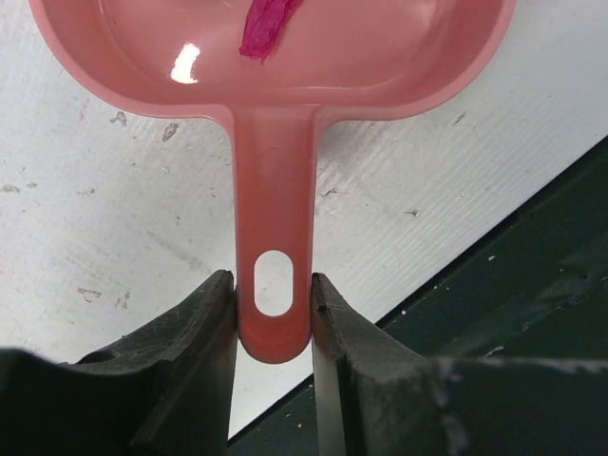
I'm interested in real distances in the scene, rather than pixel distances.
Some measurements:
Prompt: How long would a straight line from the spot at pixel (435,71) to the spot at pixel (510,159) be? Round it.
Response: 9 centimeters

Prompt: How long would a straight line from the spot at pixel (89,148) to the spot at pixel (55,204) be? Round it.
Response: 4 centimeters

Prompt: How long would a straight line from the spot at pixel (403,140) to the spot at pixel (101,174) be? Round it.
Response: 15 centimeters

